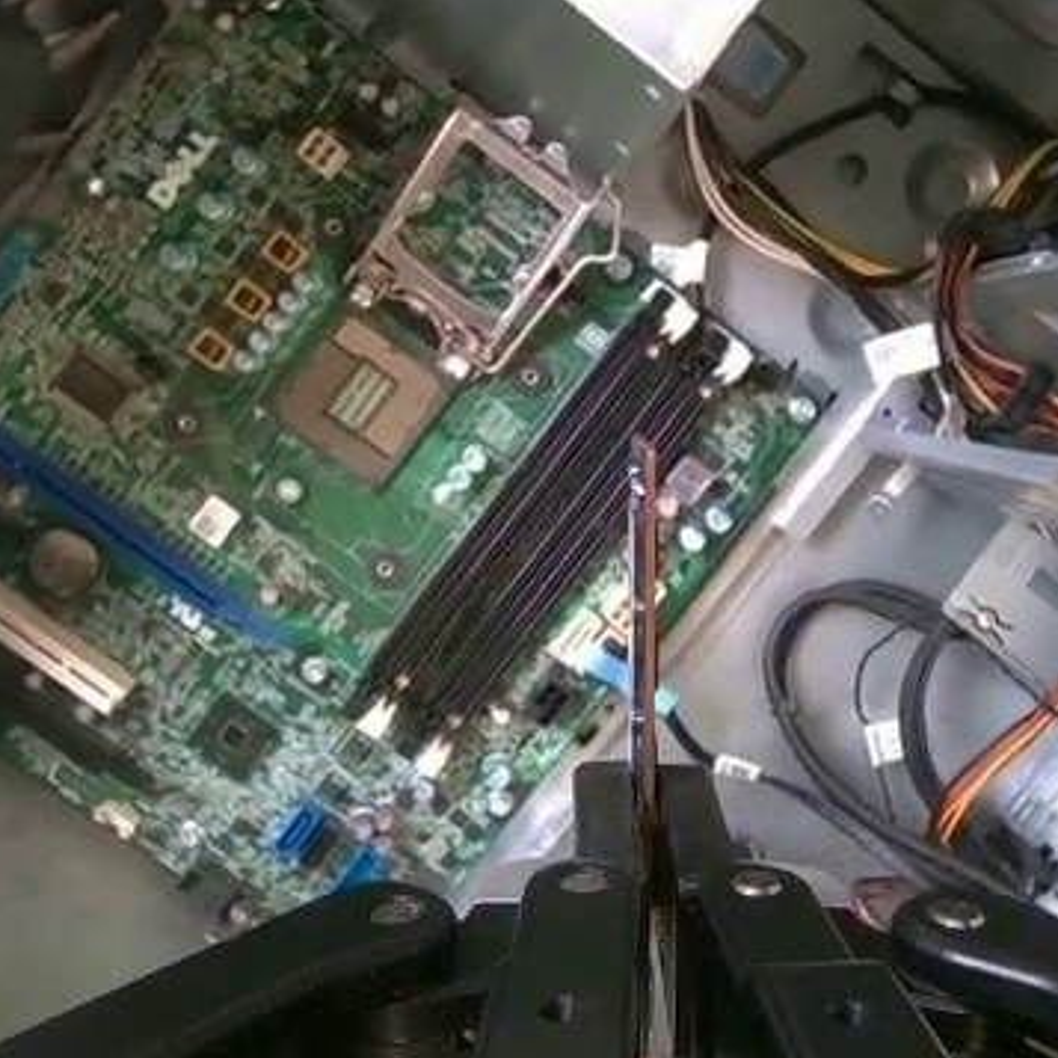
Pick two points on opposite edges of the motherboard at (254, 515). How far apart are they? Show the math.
True size: about 24.6 cm
Endpoints: (59, 789), (523, 140)
Size in pixels = sqrt((523 - 59)^2 + (789 - 140)^2) = 798 px
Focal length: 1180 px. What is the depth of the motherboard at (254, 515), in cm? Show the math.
Depth = focal length * true size / size in pixels = 1180 * 24.6 / 798 = 36.4 cm
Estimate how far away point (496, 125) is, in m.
0.331
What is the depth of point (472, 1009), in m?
0.105
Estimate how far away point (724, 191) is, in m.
0.353
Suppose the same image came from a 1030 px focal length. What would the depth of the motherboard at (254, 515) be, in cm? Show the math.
Depth = focal length * true size / size in pixels = 1030 * 24.6 / 798 = 31.8 cm
